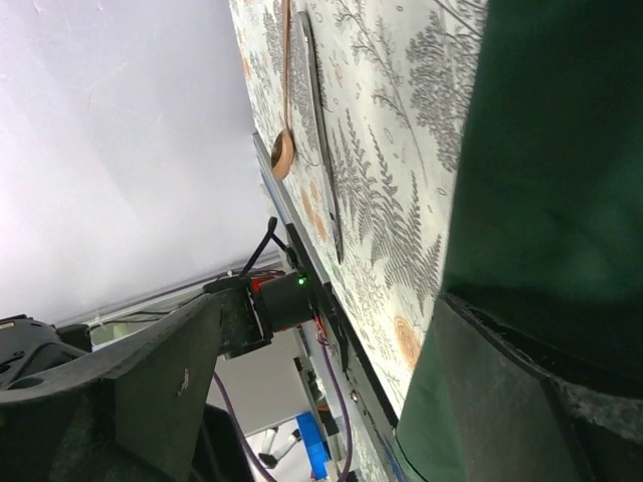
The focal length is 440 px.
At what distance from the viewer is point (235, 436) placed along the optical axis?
8.49 inches

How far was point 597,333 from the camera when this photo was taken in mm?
98

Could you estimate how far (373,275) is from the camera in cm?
28.1

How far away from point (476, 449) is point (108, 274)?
808 mm

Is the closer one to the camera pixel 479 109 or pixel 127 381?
pixel 127 381

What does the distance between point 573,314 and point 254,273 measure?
2.615 ft

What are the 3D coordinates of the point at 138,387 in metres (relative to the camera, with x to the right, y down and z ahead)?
(-0.036, 0.029, 0.085)

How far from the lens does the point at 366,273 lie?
297 mm

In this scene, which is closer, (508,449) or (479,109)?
(508,449)

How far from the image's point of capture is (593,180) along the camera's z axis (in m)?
0.088

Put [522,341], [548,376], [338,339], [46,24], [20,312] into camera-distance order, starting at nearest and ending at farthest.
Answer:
[548,376]
[522,341]
[338,339]
[46,24]
[20,312]

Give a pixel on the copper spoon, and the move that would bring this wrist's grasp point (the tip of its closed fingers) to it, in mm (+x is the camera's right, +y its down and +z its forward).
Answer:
[284, 100], offset (-32, -135, 208)

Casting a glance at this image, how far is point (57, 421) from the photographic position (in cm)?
6.0

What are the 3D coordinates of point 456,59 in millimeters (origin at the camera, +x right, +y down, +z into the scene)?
(39, -53, 125)

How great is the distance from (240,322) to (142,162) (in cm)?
34.9

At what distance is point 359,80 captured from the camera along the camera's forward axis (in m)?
0.202

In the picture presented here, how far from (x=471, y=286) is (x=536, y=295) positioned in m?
0.025

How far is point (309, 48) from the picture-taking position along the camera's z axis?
0.833 feet
